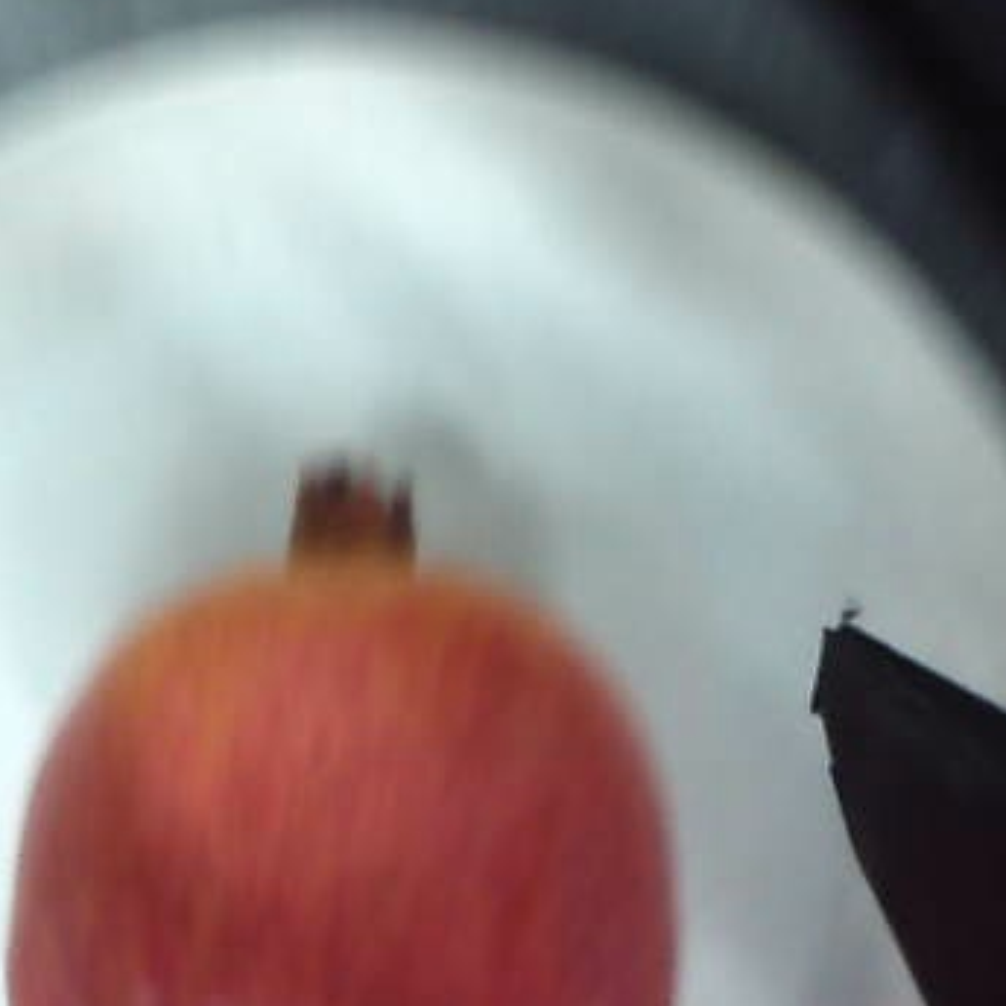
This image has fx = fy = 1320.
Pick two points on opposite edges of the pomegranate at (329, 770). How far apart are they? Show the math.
Actual span ≈ 6.3 cm
Edges: (42, 770), (650, 770)
Apparent span = 650 − 42 = 608 px
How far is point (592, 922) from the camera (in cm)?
12.6
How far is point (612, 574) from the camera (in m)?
0.191
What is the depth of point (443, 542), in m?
0.193
